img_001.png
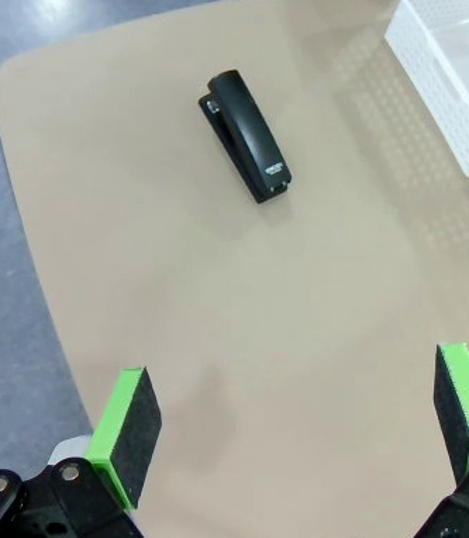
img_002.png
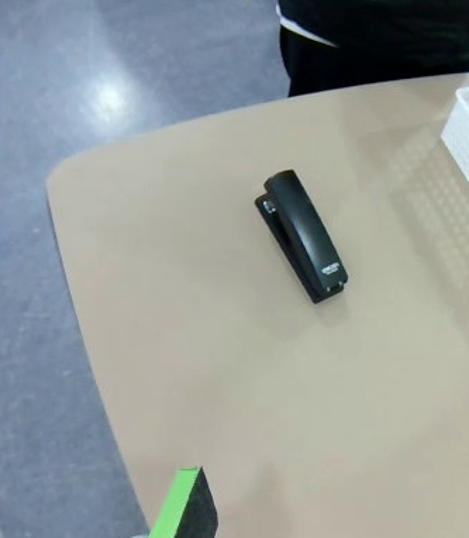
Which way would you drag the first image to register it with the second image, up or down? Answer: down
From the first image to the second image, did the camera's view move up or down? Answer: up
